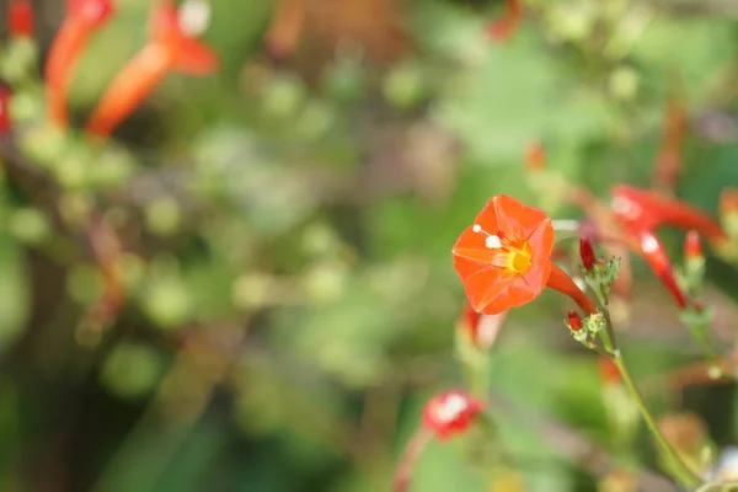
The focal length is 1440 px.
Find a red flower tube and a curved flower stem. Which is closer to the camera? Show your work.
Red flower tube: pixel (661, 213), depth ≈ 29.1 cm
Curved flower stem: pixel (648, 417), depth ≈ 23.7 cm
Comparison: 23.7 < 29.1
Answer: curved flower stem
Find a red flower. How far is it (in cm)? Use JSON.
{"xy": [511, 258], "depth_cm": 24.4}
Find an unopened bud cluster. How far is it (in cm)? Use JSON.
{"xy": [693, 263], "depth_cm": 26.2}
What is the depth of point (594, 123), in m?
0.363
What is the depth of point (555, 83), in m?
0.376
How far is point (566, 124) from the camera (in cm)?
36.4
